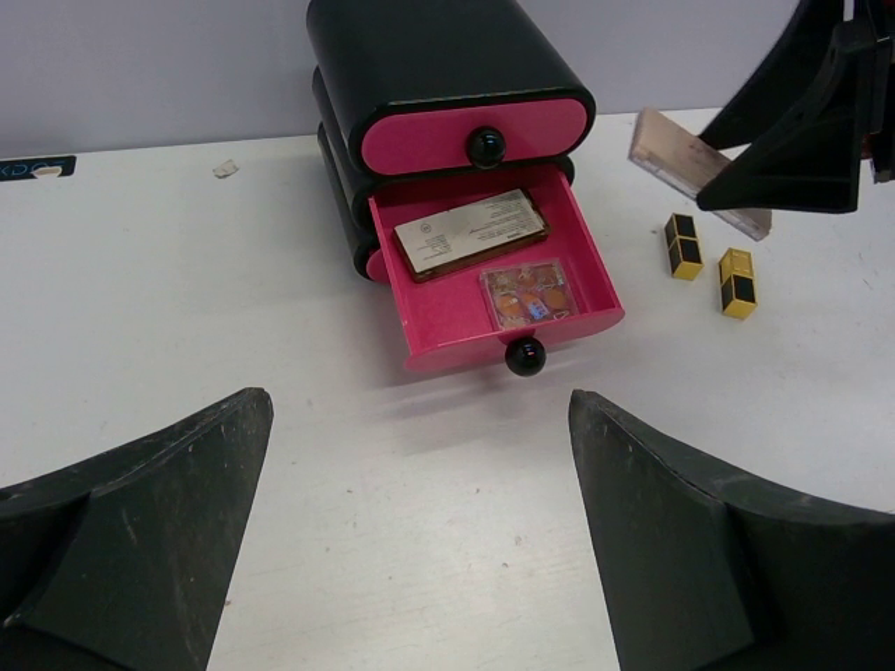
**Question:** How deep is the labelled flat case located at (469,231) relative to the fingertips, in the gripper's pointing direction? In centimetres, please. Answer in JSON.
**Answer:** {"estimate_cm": 27.6}

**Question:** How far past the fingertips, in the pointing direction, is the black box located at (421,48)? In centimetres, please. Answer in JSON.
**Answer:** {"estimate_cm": 35.6}

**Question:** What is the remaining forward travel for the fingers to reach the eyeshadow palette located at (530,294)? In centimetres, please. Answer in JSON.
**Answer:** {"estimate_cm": 22.9}

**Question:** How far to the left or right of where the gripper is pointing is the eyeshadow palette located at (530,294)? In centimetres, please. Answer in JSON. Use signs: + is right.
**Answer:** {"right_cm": 7.9}

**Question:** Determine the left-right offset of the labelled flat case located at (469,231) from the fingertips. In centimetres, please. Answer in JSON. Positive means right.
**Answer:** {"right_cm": 3.0}

